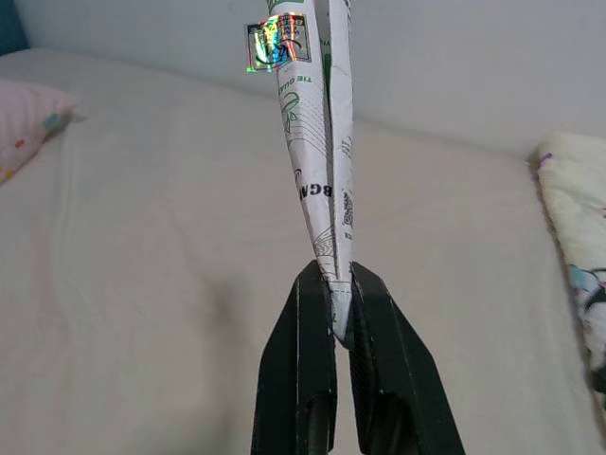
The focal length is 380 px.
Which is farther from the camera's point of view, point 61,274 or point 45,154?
point 45,154

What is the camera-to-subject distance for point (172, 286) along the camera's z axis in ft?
1.607

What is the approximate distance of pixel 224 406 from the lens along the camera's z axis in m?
0.391

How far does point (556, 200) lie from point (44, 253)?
0.841 meters

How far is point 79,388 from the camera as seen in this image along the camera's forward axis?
1.274 ft

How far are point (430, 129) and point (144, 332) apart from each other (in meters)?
0.735

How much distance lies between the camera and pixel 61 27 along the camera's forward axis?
3.239ft

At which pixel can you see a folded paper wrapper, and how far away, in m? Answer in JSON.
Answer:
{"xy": [312, 123], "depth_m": 0.109}

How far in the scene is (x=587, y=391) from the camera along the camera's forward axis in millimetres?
448

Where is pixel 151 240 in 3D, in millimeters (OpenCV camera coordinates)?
(-215, 26, 544)

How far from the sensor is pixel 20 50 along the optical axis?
3.190 ft

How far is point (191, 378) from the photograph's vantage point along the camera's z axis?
40.7 cm

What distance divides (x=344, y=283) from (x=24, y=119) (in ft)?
2.438

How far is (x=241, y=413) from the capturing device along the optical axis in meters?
0.387

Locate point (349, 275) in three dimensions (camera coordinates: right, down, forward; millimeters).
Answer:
(11, 13, 92)

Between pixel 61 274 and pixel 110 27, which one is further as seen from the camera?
pixel 110 27

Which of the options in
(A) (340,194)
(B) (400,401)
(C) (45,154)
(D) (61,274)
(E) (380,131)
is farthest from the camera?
(E) (380,131)

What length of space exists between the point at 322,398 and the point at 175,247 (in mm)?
506
